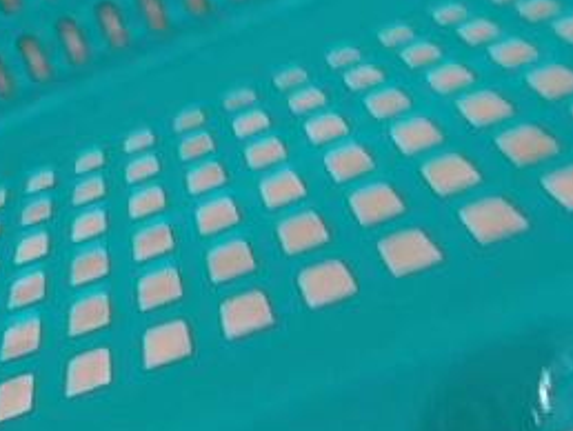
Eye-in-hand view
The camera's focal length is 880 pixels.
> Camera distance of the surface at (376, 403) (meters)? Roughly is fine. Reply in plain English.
The depth at the surface at (376, 403) is 0.10 metres.
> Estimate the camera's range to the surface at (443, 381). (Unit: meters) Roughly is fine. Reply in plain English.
In this image, the depth of the surface at (443, 381) is roughly 0.10 metres.
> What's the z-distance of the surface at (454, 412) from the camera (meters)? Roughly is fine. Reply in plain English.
Relative to the camera, the surface at (454, 412) sits at a depth of 0.10 metres.
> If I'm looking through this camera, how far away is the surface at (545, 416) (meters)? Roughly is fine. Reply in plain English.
The estimated depth of the surface at (545, 416) from the camera is 0.10 metres.
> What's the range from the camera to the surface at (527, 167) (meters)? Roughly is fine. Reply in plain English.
The depth at the surface at (527, 167) is 0.14 metres.
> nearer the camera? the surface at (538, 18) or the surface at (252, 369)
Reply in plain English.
Between the surface at (538, 18) and the surface at (252, 369), the one closer to the camera is the surface at (252, 369).
